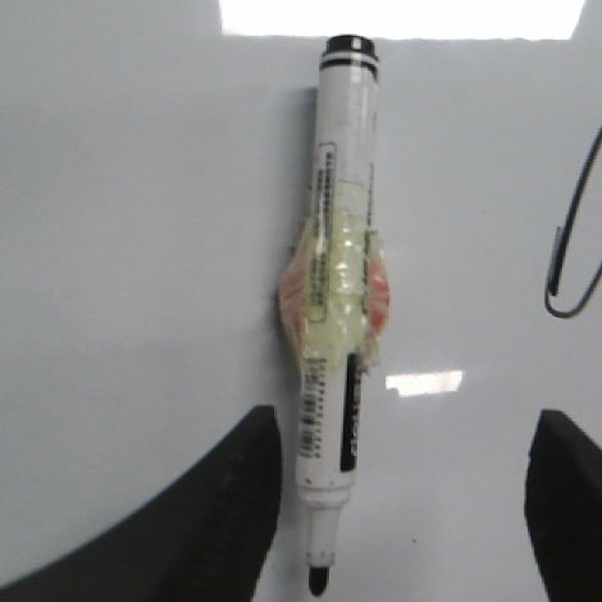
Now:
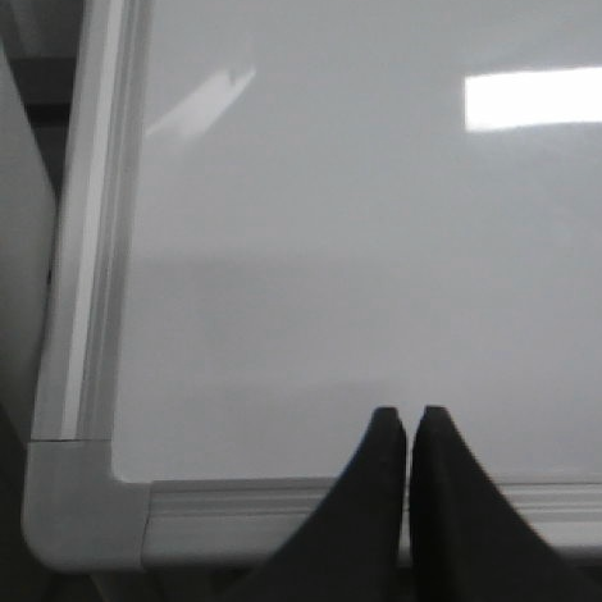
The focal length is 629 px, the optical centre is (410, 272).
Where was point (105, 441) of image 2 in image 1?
out of view
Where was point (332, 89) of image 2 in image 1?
out of view
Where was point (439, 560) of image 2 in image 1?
on the gripper
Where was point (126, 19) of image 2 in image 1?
out of view
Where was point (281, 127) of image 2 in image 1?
out of view
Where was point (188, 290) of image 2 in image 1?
out of view
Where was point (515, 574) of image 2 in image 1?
on the gripper
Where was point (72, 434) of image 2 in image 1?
out of view
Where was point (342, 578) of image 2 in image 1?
on the gripper
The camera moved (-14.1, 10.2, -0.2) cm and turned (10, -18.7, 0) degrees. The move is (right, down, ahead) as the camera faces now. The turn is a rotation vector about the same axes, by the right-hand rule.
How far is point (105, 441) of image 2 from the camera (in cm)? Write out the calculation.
Match in image 1: out of view, so can't triangulate
Estimated depth ≈ 17.6 cm
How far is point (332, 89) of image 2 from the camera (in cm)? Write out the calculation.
Match in image 1: out of view, so can't triangulate
Estimated depth ≈ 19.9 cm
